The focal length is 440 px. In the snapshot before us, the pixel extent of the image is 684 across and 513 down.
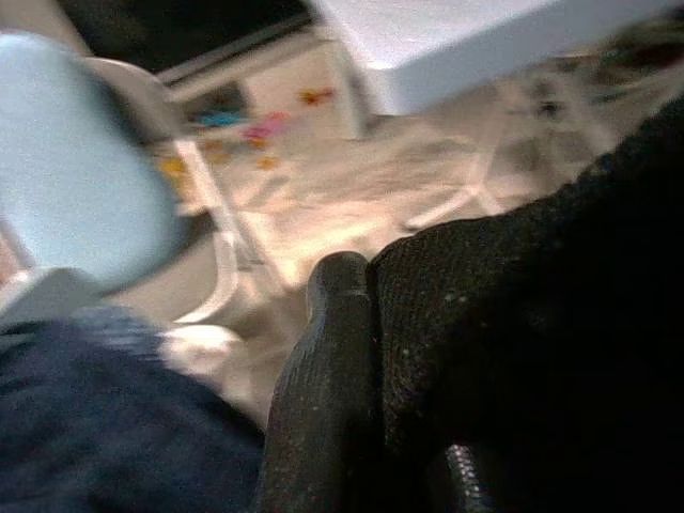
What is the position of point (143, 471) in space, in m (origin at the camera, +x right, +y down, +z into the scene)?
(-0.099, 0.106, 0.213)

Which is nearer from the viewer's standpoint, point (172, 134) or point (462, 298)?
point (462, 298)

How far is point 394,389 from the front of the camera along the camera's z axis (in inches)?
2.42

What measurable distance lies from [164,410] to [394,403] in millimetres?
213

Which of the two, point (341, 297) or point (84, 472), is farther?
point (84, 472)

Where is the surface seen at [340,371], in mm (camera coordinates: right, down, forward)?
(-1, 16, 61)

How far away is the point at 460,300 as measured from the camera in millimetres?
71

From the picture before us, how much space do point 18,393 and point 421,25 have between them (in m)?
0.388

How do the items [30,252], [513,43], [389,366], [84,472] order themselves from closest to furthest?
[389,366] < [84,472] < [513,43] < [30,252]

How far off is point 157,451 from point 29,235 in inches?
30.72

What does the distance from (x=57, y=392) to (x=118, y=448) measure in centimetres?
7.0

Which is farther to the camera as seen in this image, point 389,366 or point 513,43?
point 513,43

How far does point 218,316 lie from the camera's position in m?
0.698

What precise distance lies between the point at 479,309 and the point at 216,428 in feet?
0.638

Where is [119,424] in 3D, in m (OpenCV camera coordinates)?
(-0.122, 0.092, 0.235)

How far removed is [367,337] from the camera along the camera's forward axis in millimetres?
66

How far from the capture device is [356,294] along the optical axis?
0.073 m

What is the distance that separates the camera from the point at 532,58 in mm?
320

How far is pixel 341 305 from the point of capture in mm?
70

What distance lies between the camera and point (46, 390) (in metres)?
0.266

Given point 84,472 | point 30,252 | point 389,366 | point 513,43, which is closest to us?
point 389,366

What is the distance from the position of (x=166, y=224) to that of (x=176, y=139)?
0.549 feet

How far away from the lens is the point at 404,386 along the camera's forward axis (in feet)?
0.202
